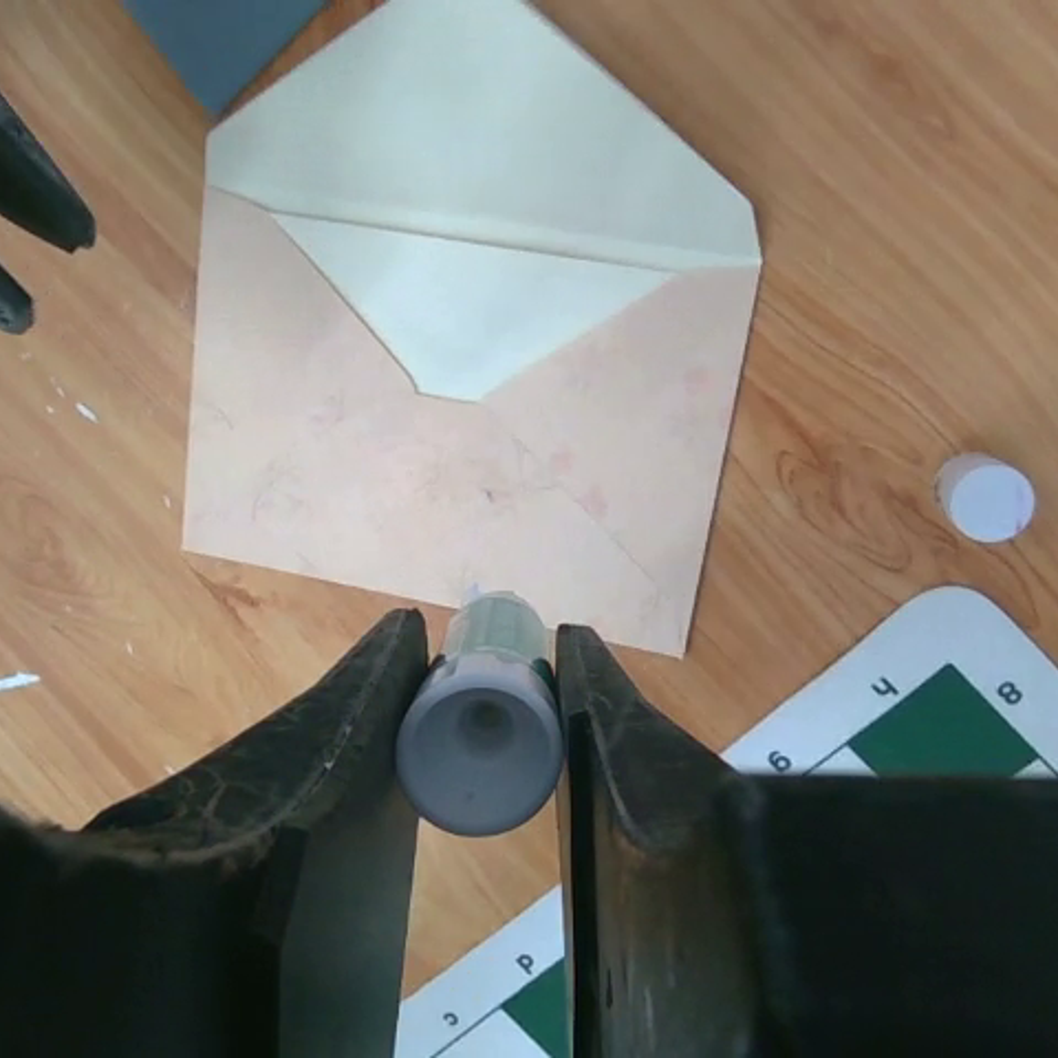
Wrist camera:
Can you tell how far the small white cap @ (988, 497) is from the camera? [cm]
It's roughly 23.2cm from the lens.

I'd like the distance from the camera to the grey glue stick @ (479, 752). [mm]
It's 112mm away.

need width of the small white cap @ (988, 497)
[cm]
Just about 2.2cm.

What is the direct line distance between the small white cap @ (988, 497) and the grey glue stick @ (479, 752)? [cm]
That's roughly 17.2cm.

